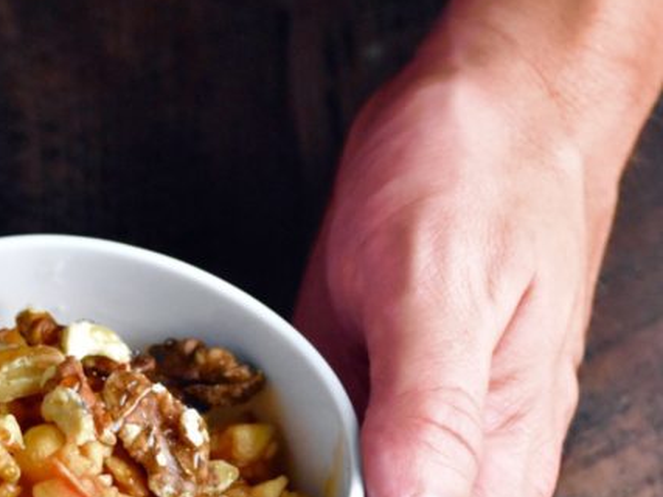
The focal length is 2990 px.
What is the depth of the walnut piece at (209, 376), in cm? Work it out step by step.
Edge pixels: (154, 345), (244, 405)
Real size ≈ 2.3 cm
Size in the image = √((244 − 154)² + (405 − 345)²) = 108 px
Depth = focal length × real size ÷ size in the image = 2990 × 2.3 ÷ 108 = 63.7 cm
